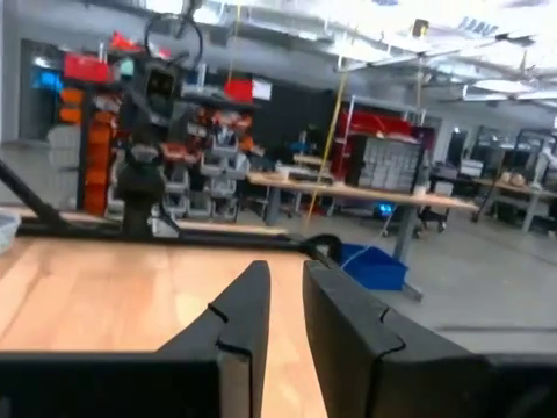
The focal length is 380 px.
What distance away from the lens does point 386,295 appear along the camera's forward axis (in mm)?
2927

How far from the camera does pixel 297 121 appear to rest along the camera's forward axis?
4.694 metres

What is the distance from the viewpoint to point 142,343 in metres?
0.416

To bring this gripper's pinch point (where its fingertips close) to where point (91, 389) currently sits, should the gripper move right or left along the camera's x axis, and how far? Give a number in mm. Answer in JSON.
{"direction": "left", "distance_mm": 19}

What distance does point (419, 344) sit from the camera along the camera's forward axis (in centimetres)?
6.2

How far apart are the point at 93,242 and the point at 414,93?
5.764 meters

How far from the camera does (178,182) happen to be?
2.342 metres

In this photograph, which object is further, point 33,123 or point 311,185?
point 33,123

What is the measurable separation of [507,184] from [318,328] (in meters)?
6.859

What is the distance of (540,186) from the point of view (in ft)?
19.582

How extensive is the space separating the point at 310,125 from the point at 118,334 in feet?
14.770

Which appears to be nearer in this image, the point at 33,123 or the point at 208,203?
the point at 208,203

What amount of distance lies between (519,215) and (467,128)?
5.407 ft

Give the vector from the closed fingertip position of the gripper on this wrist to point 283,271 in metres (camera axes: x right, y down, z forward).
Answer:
(0.007, 0.099, 0.609)

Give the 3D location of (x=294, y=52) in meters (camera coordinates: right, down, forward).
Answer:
(0.197, -2.109, 5.116)

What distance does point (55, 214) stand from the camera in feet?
2.194

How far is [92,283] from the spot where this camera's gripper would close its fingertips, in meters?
0.510

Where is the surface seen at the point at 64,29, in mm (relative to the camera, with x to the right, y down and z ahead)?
(-2781, -2329, 4625)

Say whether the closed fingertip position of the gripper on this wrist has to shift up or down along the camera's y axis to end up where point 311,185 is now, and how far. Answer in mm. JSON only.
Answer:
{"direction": "up", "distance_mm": 174}

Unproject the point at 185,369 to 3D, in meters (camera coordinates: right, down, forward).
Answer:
(-0.009, 0.015, 0.034)

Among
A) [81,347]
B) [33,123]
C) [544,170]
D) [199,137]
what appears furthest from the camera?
[544,170]

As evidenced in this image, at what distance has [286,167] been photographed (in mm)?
2783

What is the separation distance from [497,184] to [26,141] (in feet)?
22.495

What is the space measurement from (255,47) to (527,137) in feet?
14.213

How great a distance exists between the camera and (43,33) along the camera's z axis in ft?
14.995

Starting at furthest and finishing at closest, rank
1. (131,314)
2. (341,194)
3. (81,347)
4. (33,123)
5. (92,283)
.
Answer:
(33,123)
(341,194)
(92,283)
(131,314)
(81,347)

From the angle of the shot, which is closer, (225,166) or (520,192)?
(225,166)
